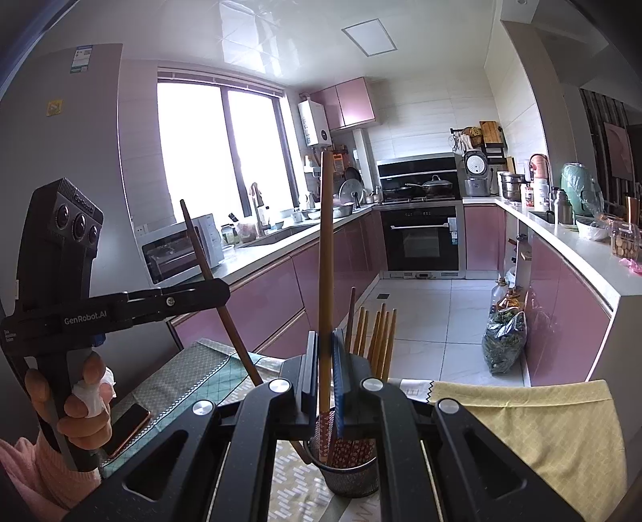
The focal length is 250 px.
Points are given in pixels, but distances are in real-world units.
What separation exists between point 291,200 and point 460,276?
1880 millimetres

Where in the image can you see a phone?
(129, 428)

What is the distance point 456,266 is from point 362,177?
1.51 meters

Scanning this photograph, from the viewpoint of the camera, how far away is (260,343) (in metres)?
1.08

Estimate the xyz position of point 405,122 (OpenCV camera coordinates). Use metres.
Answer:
(0.944, -1.771, 2.290)

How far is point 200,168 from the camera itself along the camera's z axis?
1.45 metres

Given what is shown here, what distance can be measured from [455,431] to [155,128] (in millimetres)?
1705

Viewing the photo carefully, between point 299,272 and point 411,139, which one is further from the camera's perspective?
point 411,139

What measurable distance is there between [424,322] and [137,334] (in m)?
1.76

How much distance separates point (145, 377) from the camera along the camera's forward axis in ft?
1.74

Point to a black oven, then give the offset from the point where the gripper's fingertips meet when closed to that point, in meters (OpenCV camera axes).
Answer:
[421, 237], offset (0.968, -0.431, 2.111)

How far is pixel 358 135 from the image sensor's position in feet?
8.32

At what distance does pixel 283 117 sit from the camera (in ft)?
7.09

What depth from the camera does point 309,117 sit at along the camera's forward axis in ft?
7.20

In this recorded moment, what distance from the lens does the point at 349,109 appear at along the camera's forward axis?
2265 mm

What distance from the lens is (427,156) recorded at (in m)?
2.24

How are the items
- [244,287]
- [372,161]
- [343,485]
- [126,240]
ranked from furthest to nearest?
[372,161] > [244,287] > [126,240] > [343,485]

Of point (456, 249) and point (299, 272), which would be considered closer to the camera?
point (299, 272)

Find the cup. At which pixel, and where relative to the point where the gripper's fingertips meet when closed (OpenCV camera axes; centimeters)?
(353,470), offset (2.7, 13.4, 3.9)

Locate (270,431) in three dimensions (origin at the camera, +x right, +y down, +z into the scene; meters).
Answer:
(-0.015, 0.045, 0.061)
